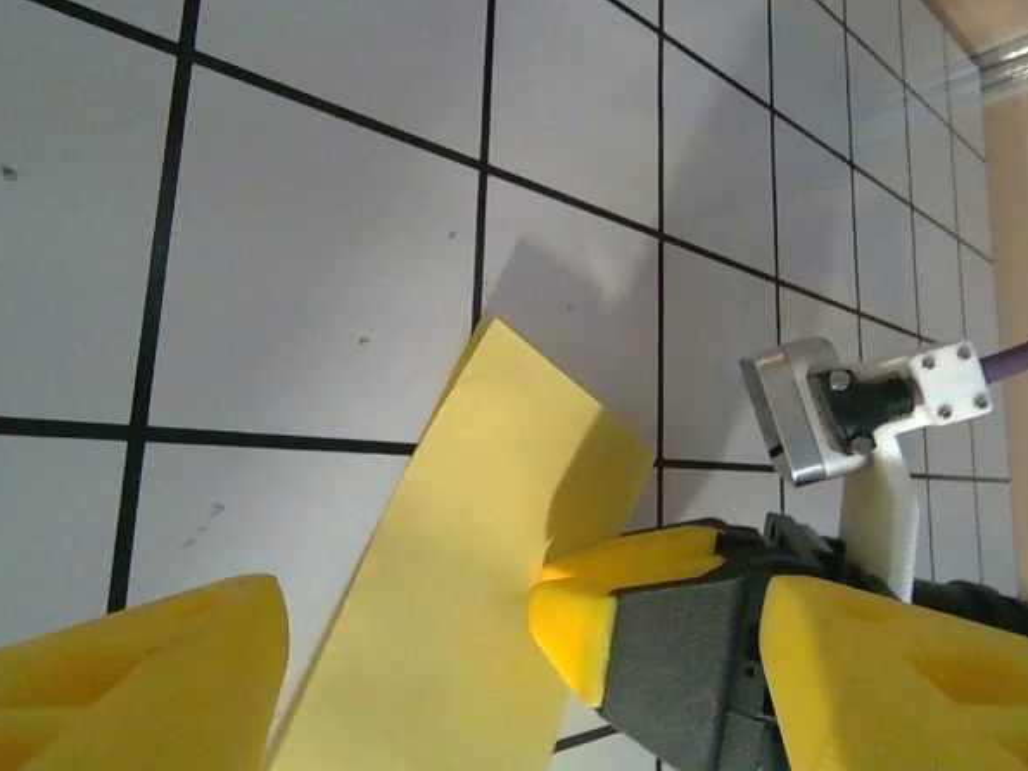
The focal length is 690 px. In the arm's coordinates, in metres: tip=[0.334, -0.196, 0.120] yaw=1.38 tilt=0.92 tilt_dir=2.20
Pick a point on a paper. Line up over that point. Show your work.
Paper: pixel (432, 676)
Where the gripper would land: (233, 544)
Error right in the image ~ 0.062 m
Error up in the image ~ -0.043 m
Image right, in the arm's axes = (cos(yaw), sin(yaw)) = (cos(1.38), sin(1.38)) = (0.190, 0.982)
Image up, in the arm's axes = (-sin(yaw), cos(yaw)) = (-0.982, 0.190)
Move = error right * image right + error up * image up = 0.062 * (0.190, 0.982) + (-0.043) * (-0.982, 0.190) = (0.054, 0.053) m
Target = tip + move = (0.334, -0.196) + (0.054, 0.053) = (0.388, -0.143) m
Distance to move = sqrt(0.054**2 + 0.053**2) = 0.076 m
Lined up before the move (within 0.02 m)? 0.076 >= 0.02, so no
